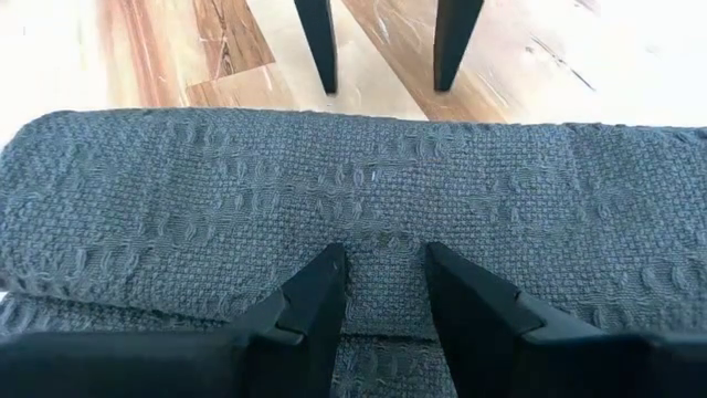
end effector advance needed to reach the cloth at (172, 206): 0.01 metres
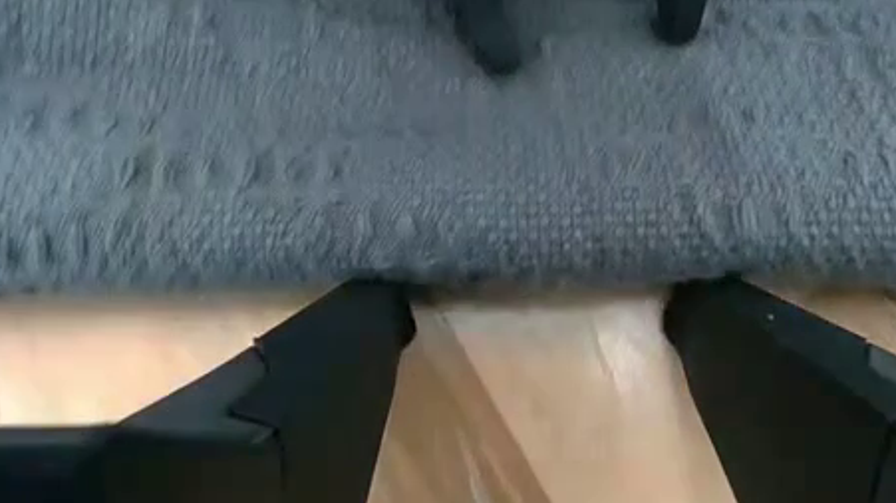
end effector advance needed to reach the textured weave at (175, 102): 0.02 metres
